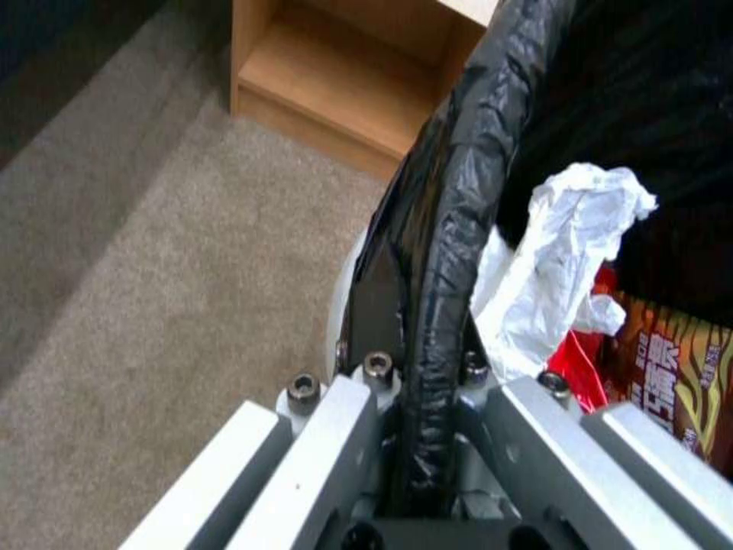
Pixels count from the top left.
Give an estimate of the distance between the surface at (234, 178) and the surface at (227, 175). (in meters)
0.013 m

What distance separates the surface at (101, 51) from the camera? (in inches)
26.0 in

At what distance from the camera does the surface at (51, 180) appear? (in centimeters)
52.0 cm

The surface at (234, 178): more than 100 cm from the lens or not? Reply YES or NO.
NO

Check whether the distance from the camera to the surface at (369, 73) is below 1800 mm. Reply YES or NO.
YES

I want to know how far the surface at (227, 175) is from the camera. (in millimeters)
629 mm

